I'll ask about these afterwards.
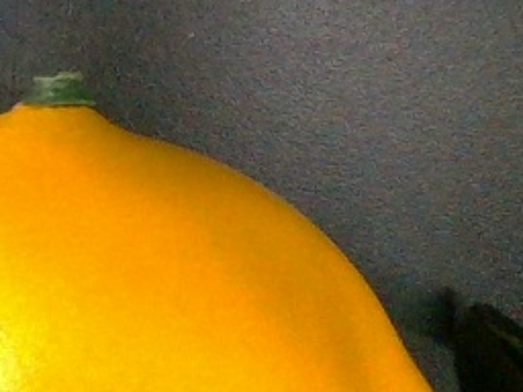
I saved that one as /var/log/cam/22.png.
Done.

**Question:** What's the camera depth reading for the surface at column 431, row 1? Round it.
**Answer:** 10 cm

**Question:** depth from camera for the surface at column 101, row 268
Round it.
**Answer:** 6 cm

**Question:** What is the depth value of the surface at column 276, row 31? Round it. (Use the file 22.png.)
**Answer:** 10 cm

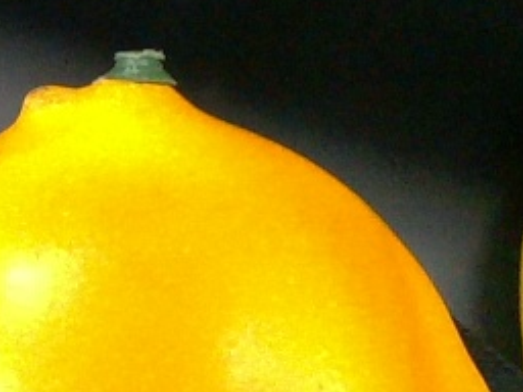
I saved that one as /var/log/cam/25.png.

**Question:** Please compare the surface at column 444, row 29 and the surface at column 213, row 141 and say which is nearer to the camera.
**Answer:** the surface at column 213, row 141

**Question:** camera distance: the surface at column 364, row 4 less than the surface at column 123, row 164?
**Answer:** nope

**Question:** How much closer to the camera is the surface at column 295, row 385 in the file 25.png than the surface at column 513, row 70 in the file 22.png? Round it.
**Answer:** 4 cm

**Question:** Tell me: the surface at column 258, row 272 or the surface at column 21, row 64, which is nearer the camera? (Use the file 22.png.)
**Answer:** the surface at column 258, row 272

